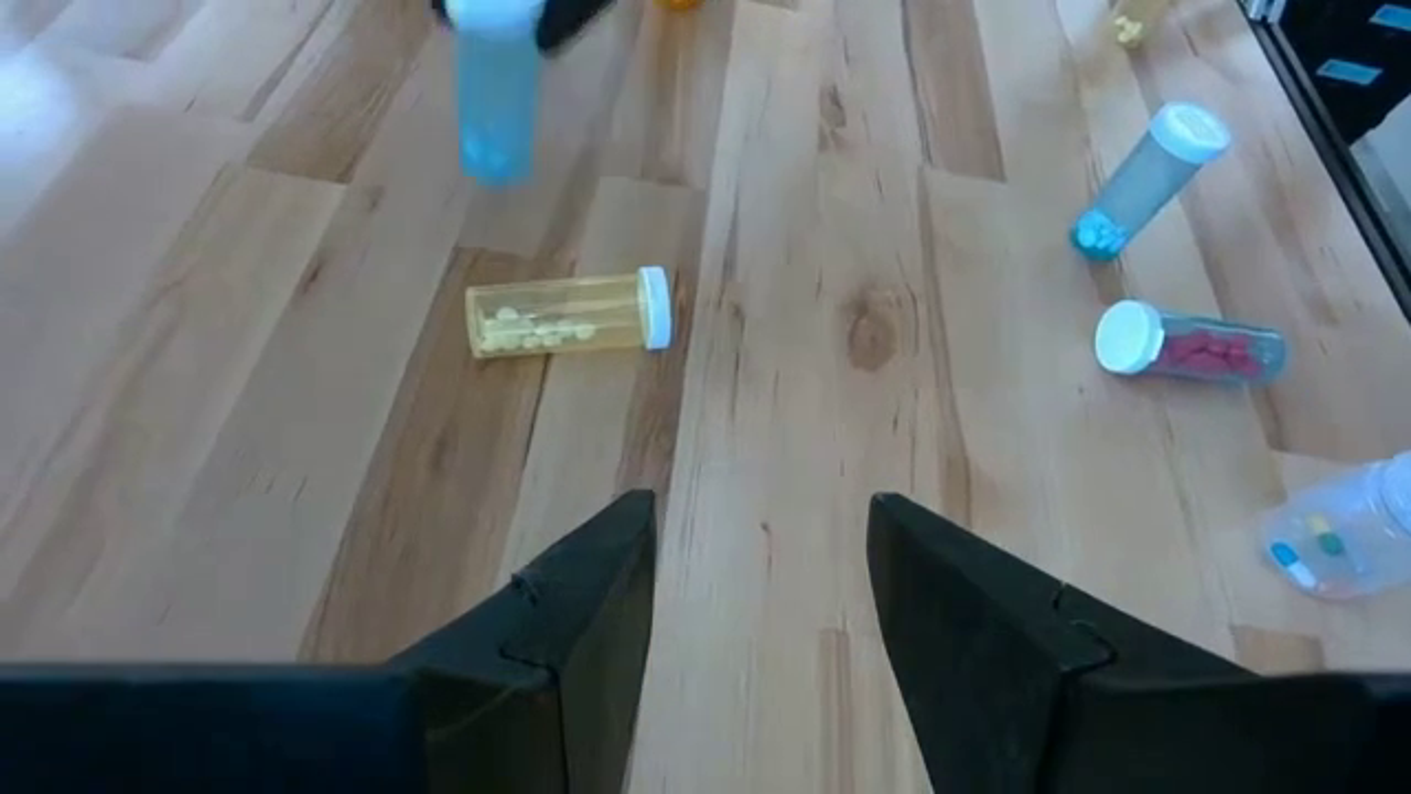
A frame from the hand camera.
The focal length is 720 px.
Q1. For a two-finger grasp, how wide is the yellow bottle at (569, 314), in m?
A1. 0.025 metres

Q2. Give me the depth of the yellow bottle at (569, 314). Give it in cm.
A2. 24.1 centimetres

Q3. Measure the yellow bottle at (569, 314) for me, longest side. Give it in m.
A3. 0.066 metres

